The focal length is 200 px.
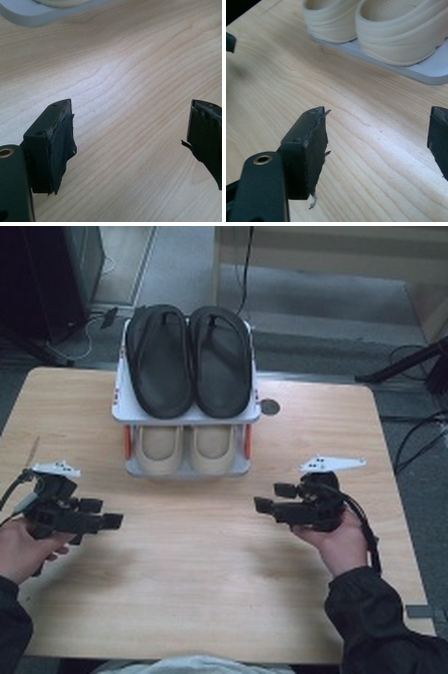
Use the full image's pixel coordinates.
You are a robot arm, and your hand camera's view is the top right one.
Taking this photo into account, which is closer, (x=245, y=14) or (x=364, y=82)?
(x=364, y=82)

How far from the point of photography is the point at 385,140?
18.3cm

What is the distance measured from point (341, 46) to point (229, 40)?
16.0 centimetres

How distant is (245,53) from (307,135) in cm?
36.8

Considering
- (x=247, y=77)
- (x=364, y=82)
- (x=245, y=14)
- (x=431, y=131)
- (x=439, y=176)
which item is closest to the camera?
(x=431, y=131)

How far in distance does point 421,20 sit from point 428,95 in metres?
0.070

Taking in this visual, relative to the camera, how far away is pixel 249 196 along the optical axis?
56mm

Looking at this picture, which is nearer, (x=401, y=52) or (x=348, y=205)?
(x=348, y=205)

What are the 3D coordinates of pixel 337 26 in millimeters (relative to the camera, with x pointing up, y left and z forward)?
(104, -1, 247)

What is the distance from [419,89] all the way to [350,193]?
0.120m

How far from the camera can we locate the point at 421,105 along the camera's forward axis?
0.186 metres

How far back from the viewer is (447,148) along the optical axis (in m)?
0.078

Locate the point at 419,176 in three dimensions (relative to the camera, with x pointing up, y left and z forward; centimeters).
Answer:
(-5.2, -6.6, 15.5)

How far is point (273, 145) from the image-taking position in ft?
0.776

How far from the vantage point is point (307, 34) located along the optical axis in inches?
13.42

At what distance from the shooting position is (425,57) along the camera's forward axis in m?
0.198

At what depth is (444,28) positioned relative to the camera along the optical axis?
191 mm
